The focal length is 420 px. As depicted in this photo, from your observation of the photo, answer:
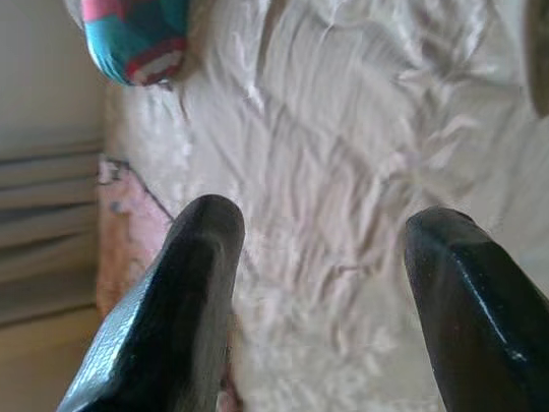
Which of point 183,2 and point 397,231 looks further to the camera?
point 183,2

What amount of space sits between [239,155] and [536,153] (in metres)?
0.497

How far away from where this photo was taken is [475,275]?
6.8 cm

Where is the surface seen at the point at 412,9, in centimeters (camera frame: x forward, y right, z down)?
(40.2, 13.9, -19.8)

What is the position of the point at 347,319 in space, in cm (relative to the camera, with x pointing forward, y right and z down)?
(54.3, 9.7, 15.2)

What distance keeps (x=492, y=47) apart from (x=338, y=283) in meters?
0.335

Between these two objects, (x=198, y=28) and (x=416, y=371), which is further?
(x=198, y=28)

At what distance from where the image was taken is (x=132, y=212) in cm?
118.9

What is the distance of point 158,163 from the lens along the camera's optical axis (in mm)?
1042

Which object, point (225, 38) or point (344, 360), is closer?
point (344, 360)

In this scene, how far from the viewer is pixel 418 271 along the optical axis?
0.317 ft

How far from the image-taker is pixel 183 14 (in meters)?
0.795

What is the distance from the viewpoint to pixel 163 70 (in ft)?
2.772

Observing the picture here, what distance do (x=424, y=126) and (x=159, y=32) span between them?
0.582 metres

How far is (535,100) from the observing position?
279 millimetres

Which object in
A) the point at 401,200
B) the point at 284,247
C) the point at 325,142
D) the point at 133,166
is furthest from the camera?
the point at 133,166

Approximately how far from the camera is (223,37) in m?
0.724

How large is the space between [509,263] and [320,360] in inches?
22.48

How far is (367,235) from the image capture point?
0.495m

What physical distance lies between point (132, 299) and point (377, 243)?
1.443 feet

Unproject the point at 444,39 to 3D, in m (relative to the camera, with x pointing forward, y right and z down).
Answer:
(0.378, 0.162, -0.159)

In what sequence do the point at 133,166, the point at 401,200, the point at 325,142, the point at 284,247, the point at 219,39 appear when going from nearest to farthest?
the point at 401,200 → the point at 325,142 → the point at 284,247 → the point at 219,39 → the point at 133,166

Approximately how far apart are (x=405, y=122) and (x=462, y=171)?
0.083 meters
